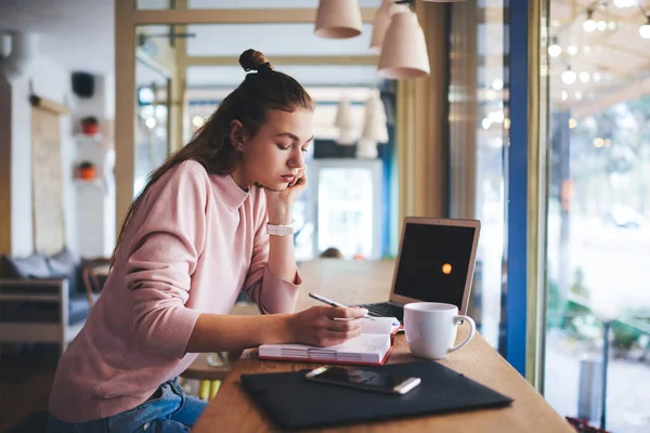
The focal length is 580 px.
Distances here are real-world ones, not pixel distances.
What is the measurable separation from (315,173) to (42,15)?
4.73 metres

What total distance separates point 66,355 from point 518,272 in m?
1.59

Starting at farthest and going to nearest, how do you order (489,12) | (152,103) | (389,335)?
1. (152,103)
2. (489,12)
3. (389,335)

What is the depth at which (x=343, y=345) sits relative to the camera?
1.07 m

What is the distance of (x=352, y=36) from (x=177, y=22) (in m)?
2.03

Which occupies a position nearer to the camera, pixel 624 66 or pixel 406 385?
pixel 406 385

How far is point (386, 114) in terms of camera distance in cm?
593

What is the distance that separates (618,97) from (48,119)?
653 centimetres

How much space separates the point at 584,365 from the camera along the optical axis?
2.07 m

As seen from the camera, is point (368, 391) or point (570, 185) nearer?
point (368, 391)

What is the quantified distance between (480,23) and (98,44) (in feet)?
15.9

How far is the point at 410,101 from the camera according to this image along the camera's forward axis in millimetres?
4594

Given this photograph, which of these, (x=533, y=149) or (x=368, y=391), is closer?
(x=368, y=391)

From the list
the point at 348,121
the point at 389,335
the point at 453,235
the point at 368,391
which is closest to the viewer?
the point at 368,391

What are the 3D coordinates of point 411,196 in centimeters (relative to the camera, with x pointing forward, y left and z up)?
(462, -68, 16)

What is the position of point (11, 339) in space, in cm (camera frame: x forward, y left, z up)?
(517, 278, -109)

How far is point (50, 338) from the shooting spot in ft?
16.8

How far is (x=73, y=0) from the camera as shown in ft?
16.2

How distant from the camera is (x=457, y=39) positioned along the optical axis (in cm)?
333

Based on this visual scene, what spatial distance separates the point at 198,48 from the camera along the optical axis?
14.9 feet

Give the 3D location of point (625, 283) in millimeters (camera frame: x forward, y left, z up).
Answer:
(1686, -868, -192)

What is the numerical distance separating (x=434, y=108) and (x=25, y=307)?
4024 mm

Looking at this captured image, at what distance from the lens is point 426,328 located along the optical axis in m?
1.07
